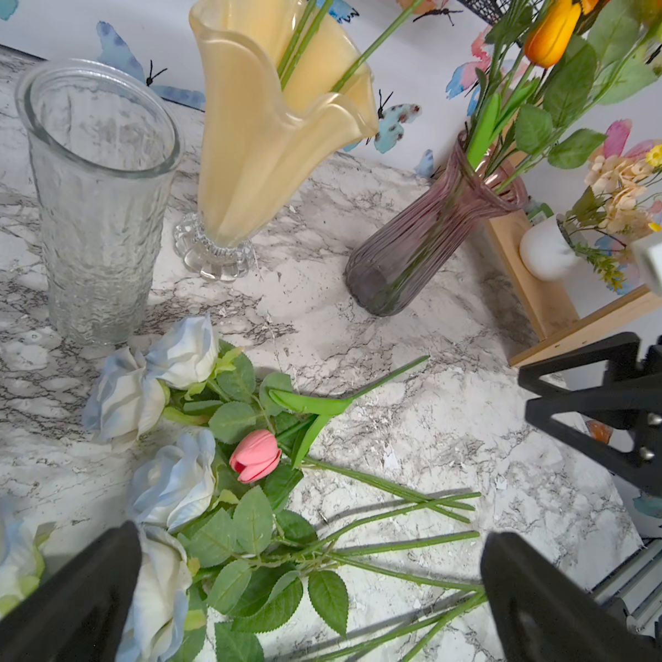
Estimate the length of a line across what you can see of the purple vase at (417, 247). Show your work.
True size: about 19.6 cm
Edge pixels: (362, 307), (482, 179)
Apparent size = sqrt((482 - 362)^2 + (307 - 179)^2) = 175 px
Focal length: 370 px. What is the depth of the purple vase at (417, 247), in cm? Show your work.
Depth = focal length * true size / apparent size = 370 * 19.6 / 175 = 41.4 cm
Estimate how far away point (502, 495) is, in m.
0.497
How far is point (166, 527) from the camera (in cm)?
25.3
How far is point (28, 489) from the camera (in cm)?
27.0
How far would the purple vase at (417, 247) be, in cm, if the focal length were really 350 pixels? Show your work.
Depth = focal length * true size / apparent size = 350 * 19.6 / 175 = 39.2 cm
